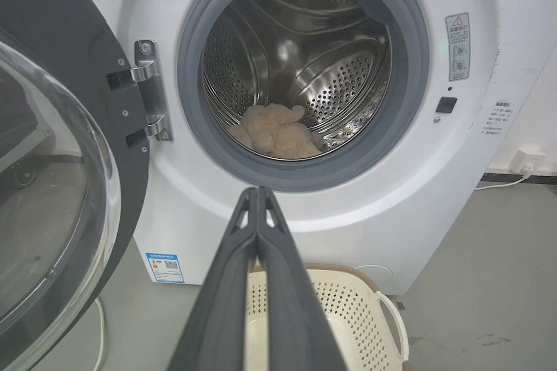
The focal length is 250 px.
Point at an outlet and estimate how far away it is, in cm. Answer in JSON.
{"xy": [529, 156], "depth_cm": 91.3}
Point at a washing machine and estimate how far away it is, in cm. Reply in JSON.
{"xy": [137, 73], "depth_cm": 31.2}
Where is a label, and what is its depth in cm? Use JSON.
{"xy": [456, 21], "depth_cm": 28.6}
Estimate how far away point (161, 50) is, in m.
0.327
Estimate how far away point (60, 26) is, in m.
0.217
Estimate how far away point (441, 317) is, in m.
0.574
